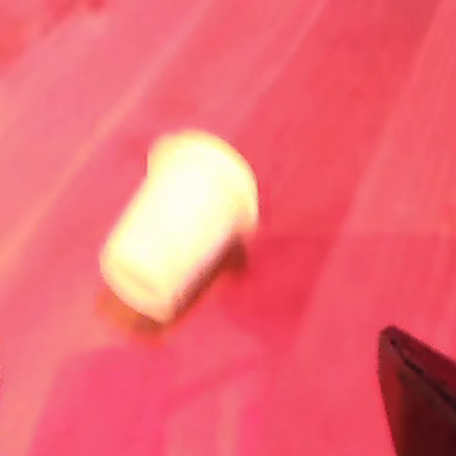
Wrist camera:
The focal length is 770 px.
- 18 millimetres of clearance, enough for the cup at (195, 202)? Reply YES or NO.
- NO.
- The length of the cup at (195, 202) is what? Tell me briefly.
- 53 millimetres or so.
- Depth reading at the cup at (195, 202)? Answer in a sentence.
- It's about 214 millimetres away.
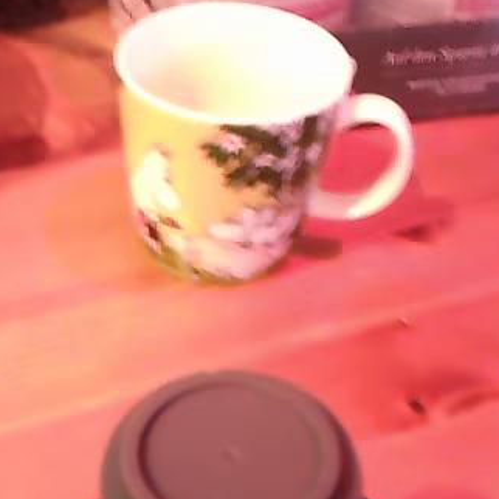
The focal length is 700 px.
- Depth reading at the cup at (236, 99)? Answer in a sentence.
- It's about 291 millimetres away.
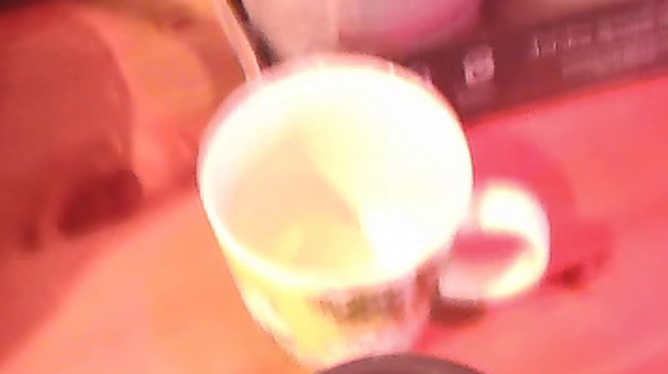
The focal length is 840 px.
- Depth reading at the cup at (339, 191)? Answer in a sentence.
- It's about 312 millimetres away.
